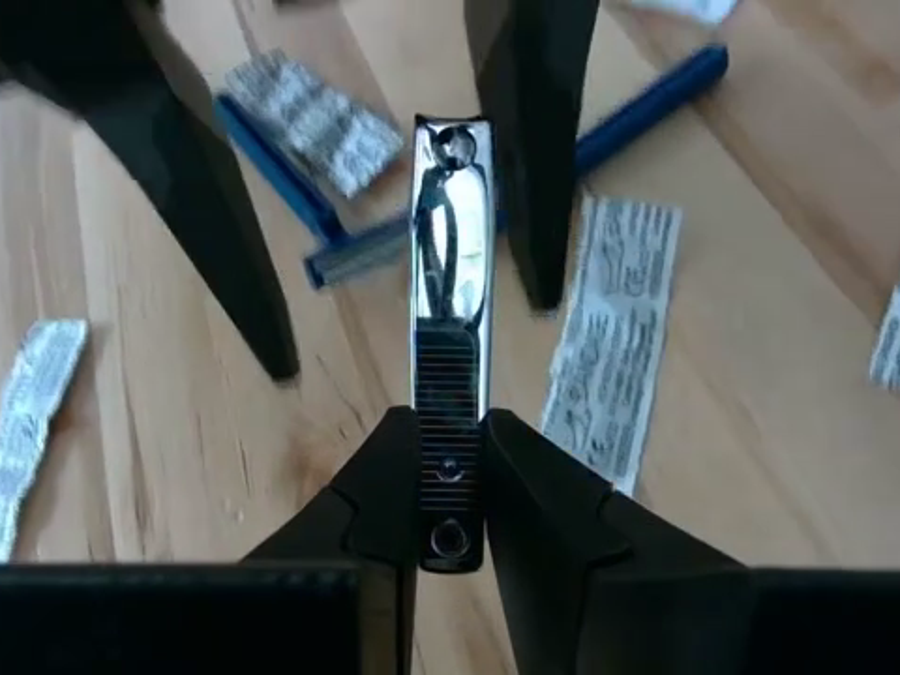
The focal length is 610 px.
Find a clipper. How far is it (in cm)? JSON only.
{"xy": [452, 207], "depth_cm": 10.5}
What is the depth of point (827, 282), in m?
0.165
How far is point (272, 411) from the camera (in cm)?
18.9
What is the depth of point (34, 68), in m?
0.093
